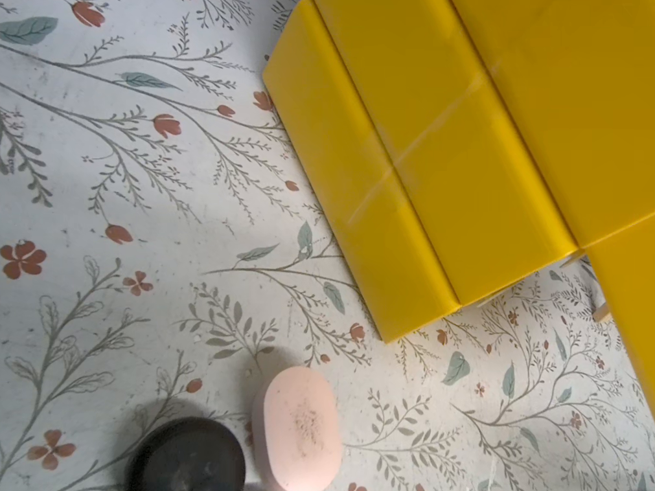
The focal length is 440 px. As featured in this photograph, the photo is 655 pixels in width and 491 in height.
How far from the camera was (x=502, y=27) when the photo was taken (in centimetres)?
18.2

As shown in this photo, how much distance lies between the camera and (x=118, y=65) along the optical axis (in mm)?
288

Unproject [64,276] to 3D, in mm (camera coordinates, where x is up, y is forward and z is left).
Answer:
(-14, 227, 118)

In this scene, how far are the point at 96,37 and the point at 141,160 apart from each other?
7.7cm

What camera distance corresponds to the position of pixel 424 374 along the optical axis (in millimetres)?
300

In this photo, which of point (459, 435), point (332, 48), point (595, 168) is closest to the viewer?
point (595, 168)

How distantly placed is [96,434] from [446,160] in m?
0.197

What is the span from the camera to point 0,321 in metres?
0.209

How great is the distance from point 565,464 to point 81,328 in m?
0.355

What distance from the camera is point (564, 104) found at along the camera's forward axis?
0.167 meters

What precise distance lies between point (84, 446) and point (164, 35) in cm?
23.5

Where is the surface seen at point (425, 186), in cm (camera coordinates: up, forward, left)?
(2.9, 23.0, -5.4)

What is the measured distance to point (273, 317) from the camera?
266 millimetres

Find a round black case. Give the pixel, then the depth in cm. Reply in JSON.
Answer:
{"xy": [186, 466], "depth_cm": 19.5}

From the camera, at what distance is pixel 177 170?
277 mm

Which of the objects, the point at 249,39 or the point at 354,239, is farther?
the point at 249,39

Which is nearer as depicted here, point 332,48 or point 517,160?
point 517,160

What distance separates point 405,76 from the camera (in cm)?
22.6
